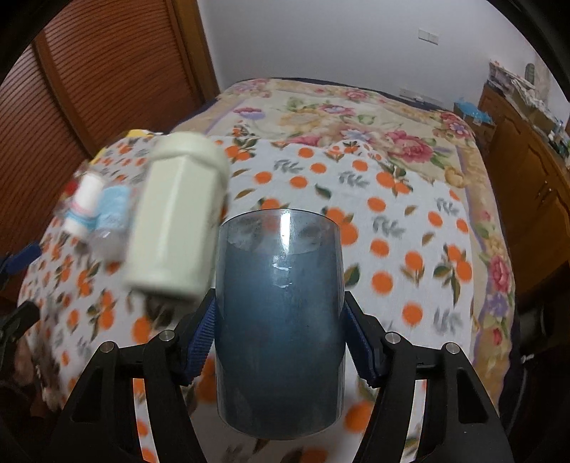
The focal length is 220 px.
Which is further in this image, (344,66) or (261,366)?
(344,66)

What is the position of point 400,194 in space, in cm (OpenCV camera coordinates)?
(13.7, -4.7, 21.8)

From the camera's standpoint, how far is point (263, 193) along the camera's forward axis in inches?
9.19

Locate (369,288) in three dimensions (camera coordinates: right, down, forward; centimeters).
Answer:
(7.6, 4.4, 17.0)

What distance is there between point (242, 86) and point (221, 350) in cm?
130.8

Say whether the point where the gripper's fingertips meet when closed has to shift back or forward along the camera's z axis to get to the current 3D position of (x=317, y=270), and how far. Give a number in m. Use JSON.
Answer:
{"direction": "back", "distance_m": 0.044}

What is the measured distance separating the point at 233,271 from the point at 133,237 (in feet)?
0.317

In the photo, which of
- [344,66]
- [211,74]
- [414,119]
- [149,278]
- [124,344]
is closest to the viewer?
[149,278]

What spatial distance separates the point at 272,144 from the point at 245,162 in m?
0.048

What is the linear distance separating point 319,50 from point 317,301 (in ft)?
6.662

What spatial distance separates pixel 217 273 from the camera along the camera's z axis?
3.88 inches

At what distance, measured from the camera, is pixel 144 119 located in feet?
2.519

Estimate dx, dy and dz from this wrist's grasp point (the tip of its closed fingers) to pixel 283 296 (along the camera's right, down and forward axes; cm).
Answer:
(0.0, -1.5, -5.1)

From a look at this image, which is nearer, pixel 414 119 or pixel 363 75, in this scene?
pixel 414 119

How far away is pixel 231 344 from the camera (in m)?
0.079

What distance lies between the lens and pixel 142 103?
716mm

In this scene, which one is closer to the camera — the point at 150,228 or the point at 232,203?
the point at 150,228

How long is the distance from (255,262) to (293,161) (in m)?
0.203

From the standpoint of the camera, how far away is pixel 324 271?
87 mm

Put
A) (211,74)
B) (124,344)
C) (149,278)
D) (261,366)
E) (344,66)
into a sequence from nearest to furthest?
(261,366) → (149,278) → (124,344) → (344,66) → (211,74)

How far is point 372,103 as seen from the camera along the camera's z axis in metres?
0.852

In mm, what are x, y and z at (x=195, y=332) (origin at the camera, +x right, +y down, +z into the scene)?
(-34, 39, 78)

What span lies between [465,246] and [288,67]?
206.5 centimetres

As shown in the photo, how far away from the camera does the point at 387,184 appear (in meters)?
0.227

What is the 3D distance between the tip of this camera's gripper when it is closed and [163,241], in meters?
0.084

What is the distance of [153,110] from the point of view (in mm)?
794

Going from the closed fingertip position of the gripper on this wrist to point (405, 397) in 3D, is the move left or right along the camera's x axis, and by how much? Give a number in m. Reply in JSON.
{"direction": "right", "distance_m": 0.035}
